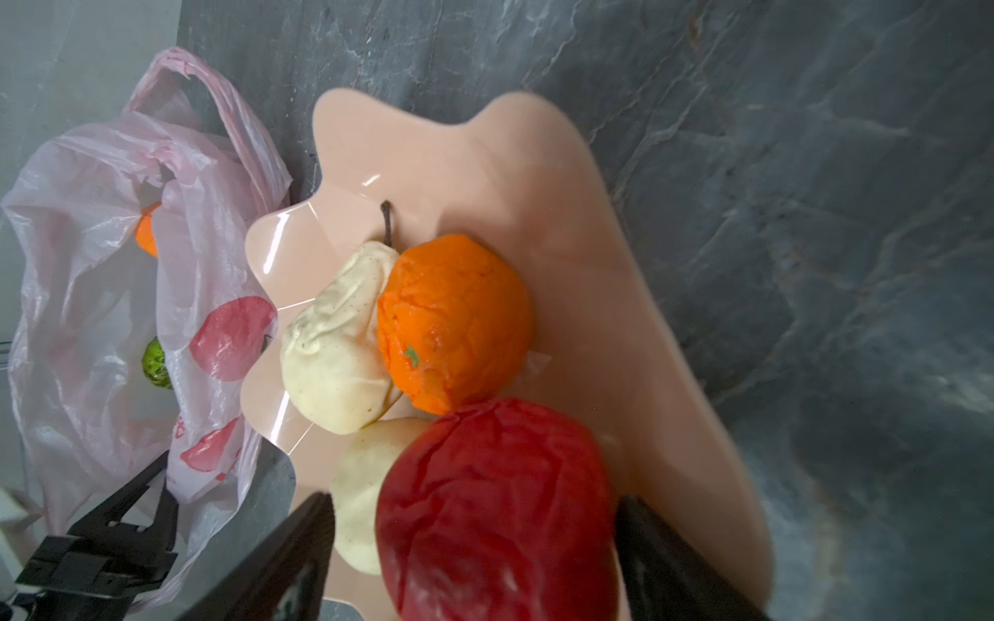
Taken left-right from the claw, the pale pink plastic bag at (x=101, y=298) is located 14.2 inches to the left.
Only counting the approach direction, the pale pink plastic bag at (x=101, y=298) is forward of the fingertip plane by 9.8 inches.
